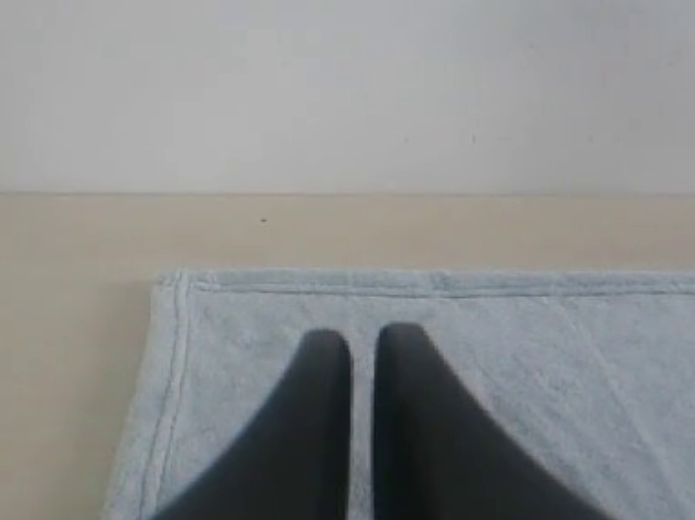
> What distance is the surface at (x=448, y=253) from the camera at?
62.3 centimeters
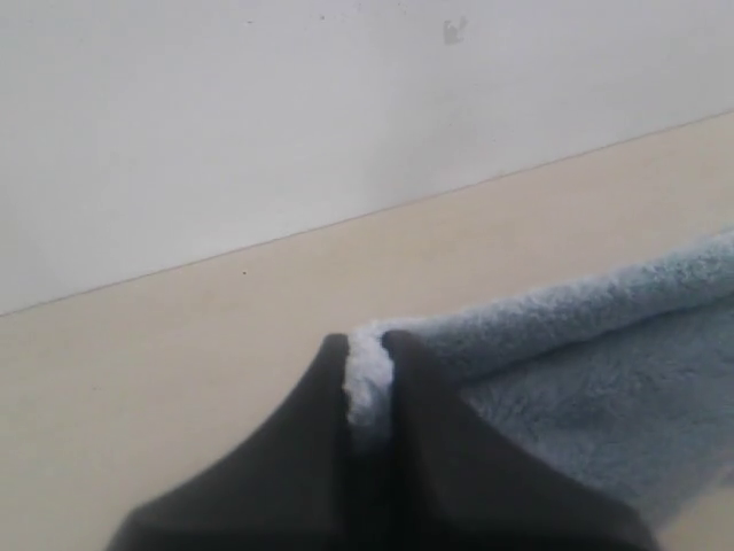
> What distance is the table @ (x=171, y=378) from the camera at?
63.3 centimeters
